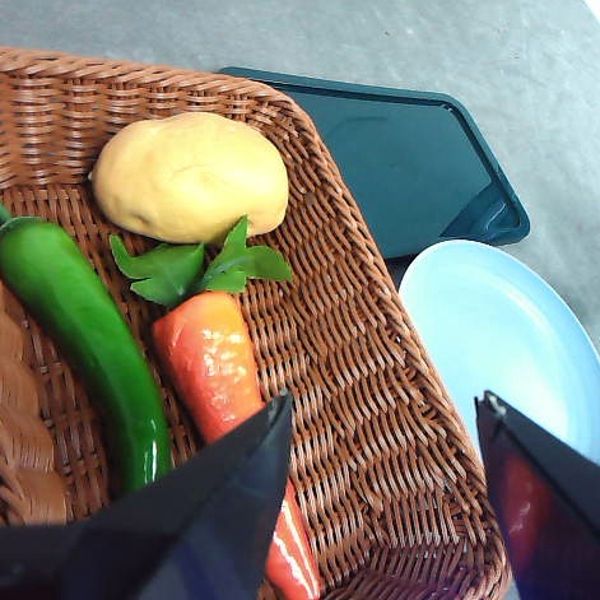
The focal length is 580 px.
Operator: How much approach distance remains between the fingertips and the green pepper at [78, 334]? A rough figure will do. Write numbers in words.
Robot: ten centimetres
Operator: Gripper tips nearest to the carrot at [218, 372] or the yellow potato at [192, 176]?
Robot: the carrot
Operator: How far forward along the approach axis does the wicker basket at [353, 358] sit relative to the gripper's fingertips? A rough figure will do. Write numbers in words.
Robot: sixteen centimetres
Operator: tool tip to the dark green tray at [415, 156], in tool frame
A rough figure will do. Write numbers in words.
Robot: two centimetres right, one centimetre up, thirty-nine centimetres forward
